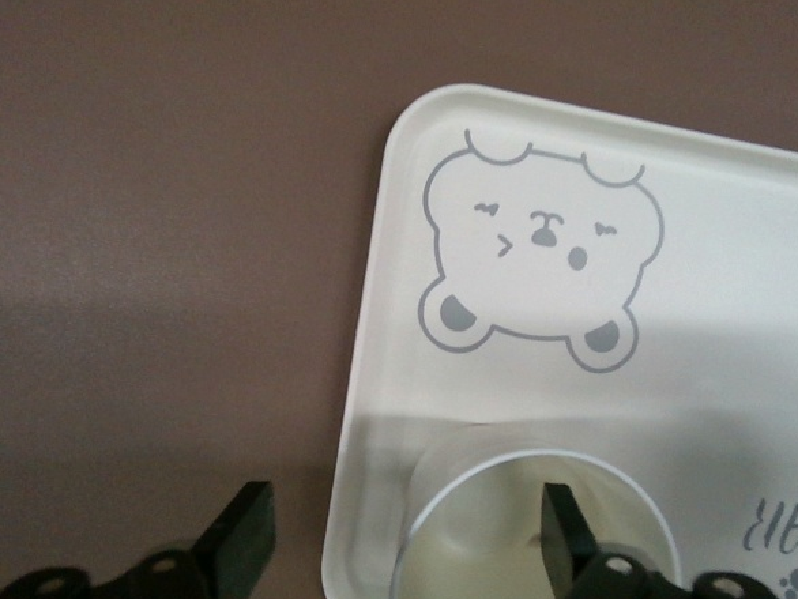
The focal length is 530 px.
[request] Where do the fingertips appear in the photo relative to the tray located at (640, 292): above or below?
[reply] Below.
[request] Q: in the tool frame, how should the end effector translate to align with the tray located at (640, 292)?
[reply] Right 9.5 cm, up 6.8 cm.
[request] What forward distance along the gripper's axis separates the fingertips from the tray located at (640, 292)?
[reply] 6.6 cm.
